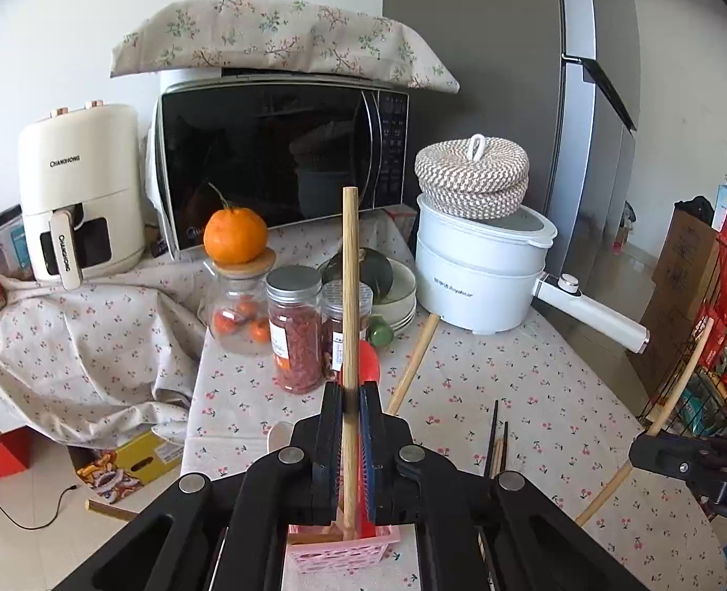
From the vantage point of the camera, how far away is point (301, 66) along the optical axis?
0.40 m

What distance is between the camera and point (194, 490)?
0.06 metres

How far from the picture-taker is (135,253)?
45.2 centimetres

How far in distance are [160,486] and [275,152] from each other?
0.69 metres

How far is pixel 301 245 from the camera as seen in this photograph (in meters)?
0.61

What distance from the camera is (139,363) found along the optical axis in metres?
0.45

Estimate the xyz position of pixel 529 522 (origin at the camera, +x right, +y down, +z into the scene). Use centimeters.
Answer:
(3.8, 5.0, 5.2)

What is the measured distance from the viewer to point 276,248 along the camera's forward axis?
0.57 m

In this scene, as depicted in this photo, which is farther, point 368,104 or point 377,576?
point 368,104

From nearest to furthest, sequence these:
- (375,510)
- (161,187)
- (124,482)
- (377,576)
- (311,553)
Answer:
(375,510)
(311,553)
(377,576)
(161,187)
(124,482)

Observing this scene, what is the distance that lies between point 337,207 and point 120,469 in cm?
67.0

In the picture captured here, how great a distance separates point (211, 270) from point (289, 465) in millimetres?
439

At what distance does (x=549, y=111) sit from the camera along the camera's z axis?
1.588 feet

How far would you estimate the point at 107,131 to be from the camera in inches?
12.78

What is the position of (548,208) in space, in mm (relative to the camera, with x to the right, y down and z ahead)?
(380, -181, 564)

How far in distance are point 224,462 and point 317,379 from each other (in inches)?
5.99

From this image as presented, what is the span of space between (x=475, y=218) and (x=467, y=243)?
1.46 inches

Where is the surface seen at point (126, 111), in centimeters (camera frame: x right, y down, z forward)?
(-37.9, -30.7, 35.1)

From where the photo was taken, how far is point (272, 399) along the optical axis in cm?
36.4

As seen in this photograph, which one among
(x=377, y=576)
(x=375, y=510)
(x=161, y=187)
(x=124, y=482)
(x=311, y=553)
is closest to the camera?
(x=375, y=510)

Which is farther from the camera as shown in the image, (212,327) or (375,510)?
(212,327)

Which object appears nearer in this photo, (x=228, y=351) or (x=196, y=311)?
(x=228, y=351)

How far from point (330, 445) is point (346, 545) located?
126 mm
